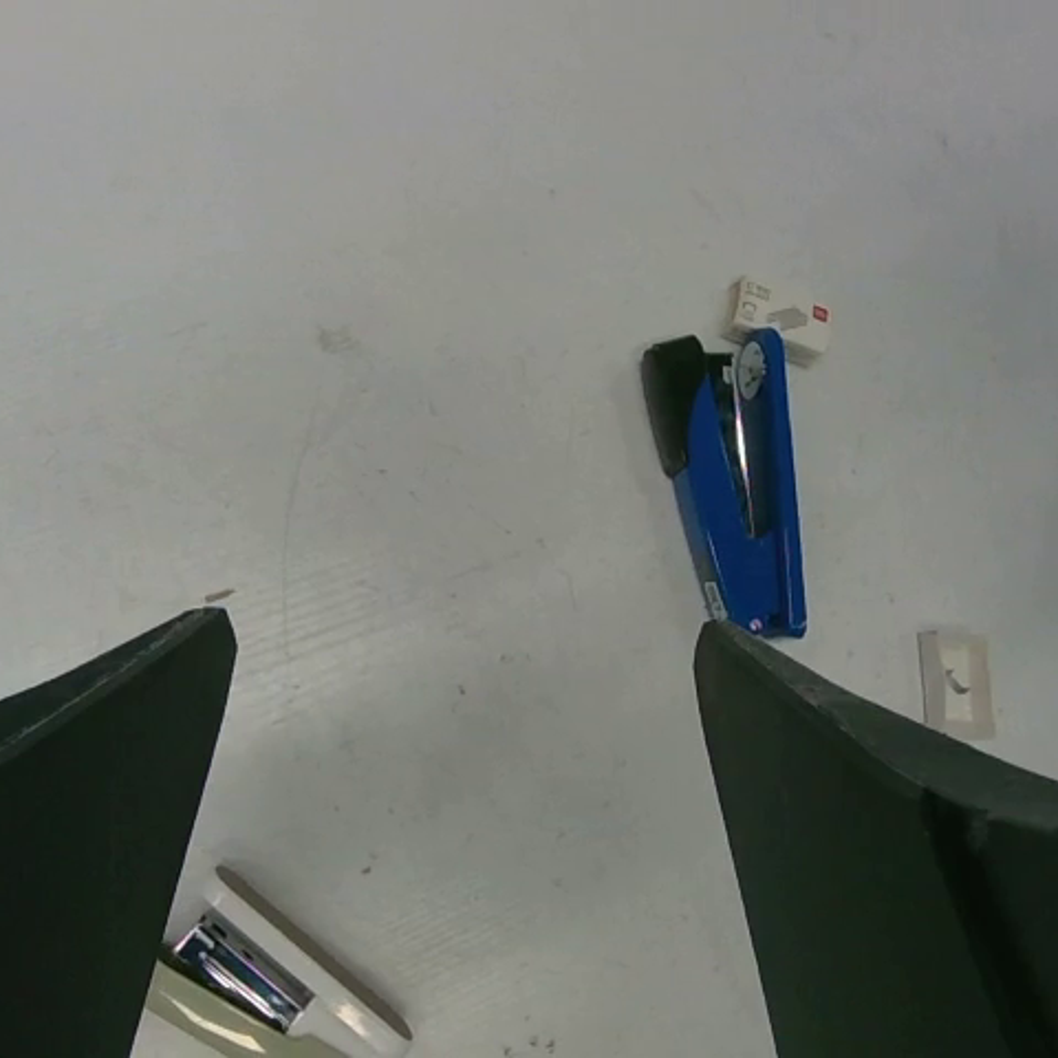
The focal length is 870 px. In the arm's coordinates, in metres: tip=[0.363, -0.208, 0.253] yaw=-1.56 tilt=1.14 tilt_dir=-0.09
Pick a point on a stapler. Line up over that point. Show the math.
Stapler: at (750, 490)
Going straight down, the gripper lands at: (362, 706)
Gap right in the image ≈ 0.174 m
Gap up in the image ≈ 0.103 m
Image right, in the arm's axes = (cos(yaw), sin(yaw)) = (cos(-1.56), sin(-1.56)) = (0.011, -1.000)
Image up, in the arm's axes = (-sin(yaw), cos(yaw)) = (1.000, 0.011)
Move = gap right × image right + gap up × image up = 0.174 × (0.011, -1.000) + 0.103 × (1.000, 0.011) = (0.105, -0.173) m
Target = tip + move = (0.363, -0.208) + (0.105, -0.173) = (0.468, -0.381) m
Length of the move = √(0.105² + (-0.173)²) = 0.202 m
Lined up before moving (within 0.02 m)? 0.202 ≥ 0.02, so no
